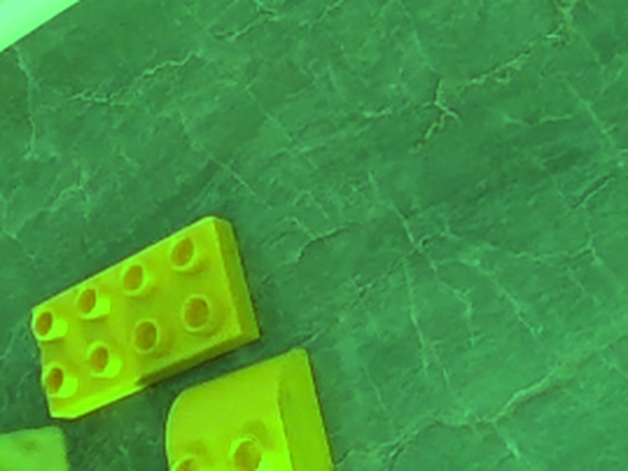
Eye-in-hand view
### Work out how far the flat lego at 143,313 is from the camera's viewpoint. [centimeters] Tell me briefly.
Approximately 22.8cm.

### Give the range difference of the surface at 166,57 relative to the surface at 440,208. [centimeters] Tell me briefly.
Roughly 4.9cm farther from the camera.

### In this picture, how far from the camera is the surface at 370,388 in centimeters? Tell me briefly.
Close to 20.4cm.

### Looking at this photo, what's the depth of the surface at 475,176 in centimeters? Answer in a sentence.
I'd estimate 20.3cm.

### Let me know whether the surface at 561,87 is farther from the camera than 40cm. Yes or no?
No

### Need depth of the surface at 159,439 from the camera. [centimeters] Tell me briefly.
23.0cm.

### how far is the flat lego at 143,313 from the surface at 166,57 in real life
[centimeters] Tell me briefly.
Roughly 7.4cm in a straight line.

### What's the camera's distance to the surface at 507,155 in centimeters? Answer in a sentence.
The surface at 507,155 sits about 20.1cm away.

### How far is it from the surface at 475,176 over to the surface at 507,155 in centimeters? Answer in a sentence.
It comes to 0.8cm.

